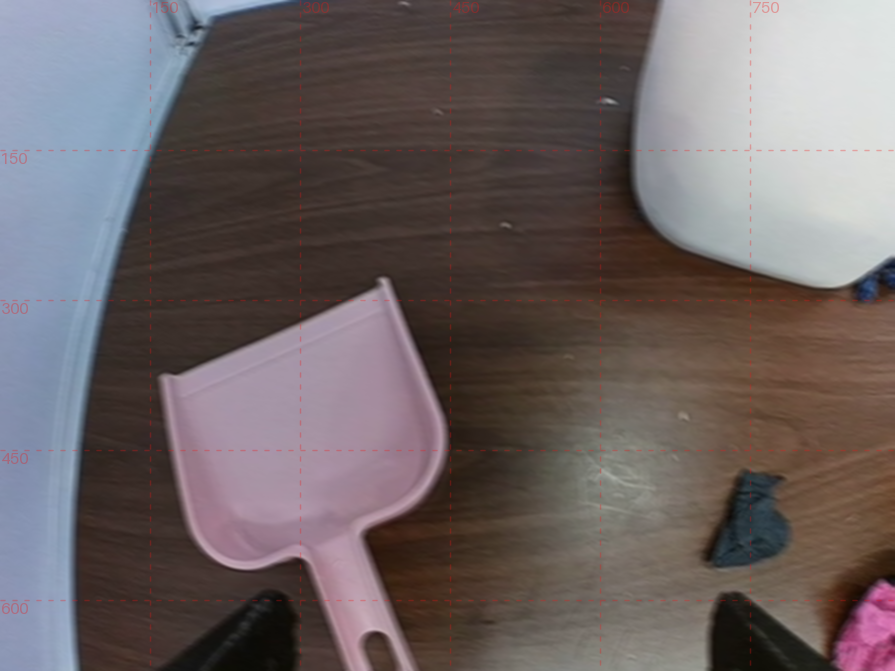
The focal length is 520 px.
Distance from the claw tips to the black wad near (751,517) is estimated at 20.3 cm.
